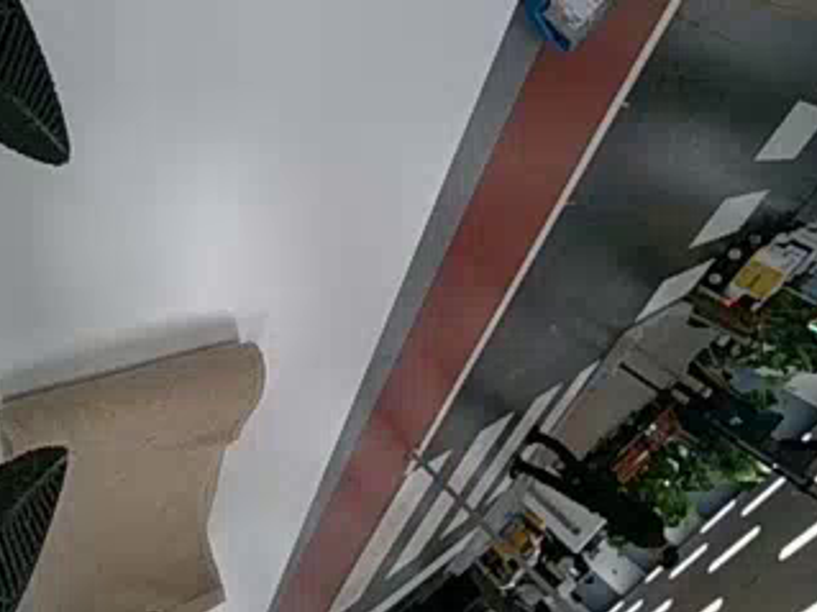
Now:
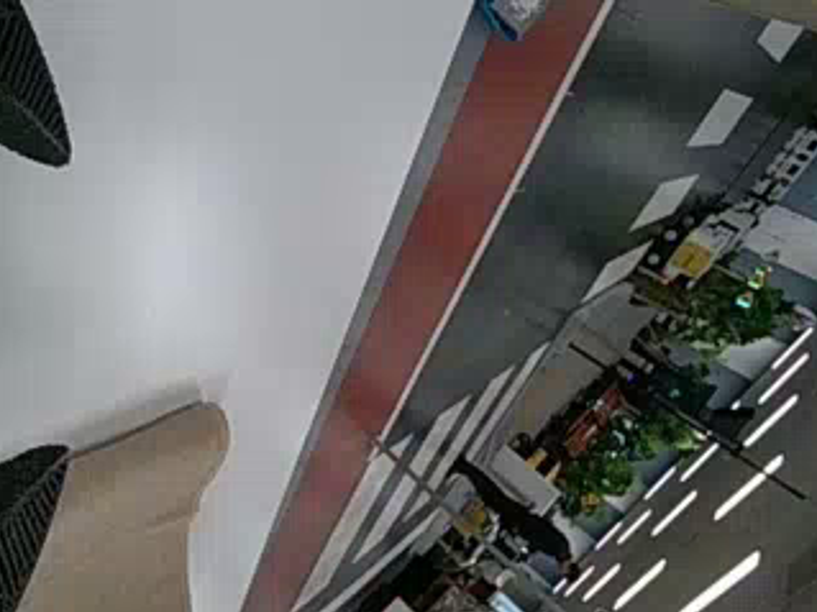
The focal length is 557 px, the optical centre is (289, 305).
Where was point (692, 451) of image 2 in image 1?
[755, 485]
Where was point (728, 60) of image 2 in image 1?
[803, 69]
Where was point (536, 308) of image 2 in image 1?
[586, 325]
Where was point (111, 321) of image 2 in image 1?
[149, 311]
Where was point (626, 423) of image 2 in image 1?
[681, 451]
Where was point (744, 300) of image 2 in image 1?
[816, 325]
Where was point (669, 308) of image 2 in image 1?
[732, 331]
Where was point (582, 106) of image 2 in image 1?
[640, 115]
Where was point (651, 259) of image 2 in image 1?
[713, 279]
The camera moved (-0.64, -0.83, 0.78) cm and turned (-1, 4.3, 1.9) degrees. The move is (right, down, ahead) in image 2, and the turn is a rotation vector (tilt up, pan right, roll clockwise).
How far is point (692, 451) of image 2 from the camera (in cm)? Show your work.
Same point in image 1: (755, 485)
Lens distortion: small
Without the rotation = (755, 485) rotated by (1, -4.3, -1.9) degrees = (691, 451)
Disparity in x = 691 - 692 = -1 px, too small to triangulate
Depth by eye ≈ 984.0 cm
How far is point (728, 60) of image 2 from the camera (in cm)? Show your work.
Same point in image 1: (803, 69)
Lens distortion: small
Without the rotation = (803, 69) rotated by (1, -4.3, -1.9) degrees = (726, 57)
Disparity in y = 57 - 60 = -3 px, too small to triangulate
Depth by eye ≈ 451.6 cm
